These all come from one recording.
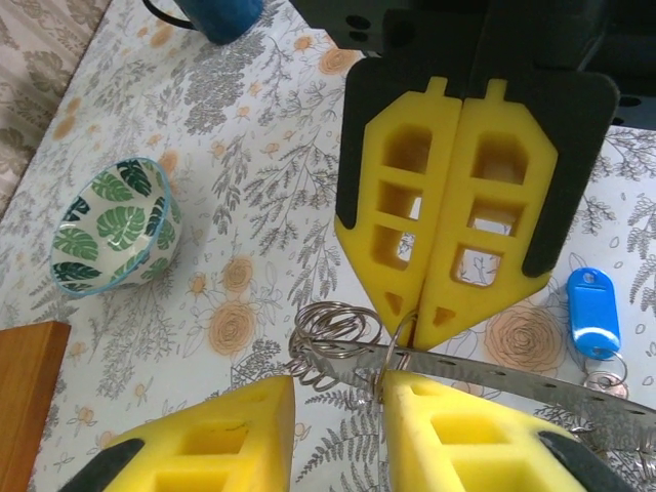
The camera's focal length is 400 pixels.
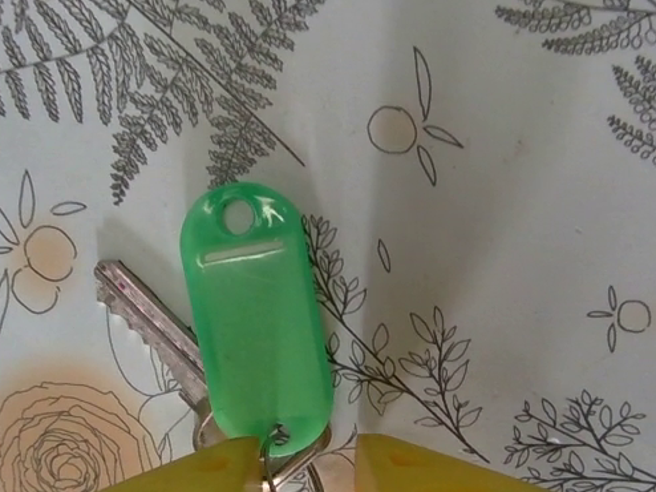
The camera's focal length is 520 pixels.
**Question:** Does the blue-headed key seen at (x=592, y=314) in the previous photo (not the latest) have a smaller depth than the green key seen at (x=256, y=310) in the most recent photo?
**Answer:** no

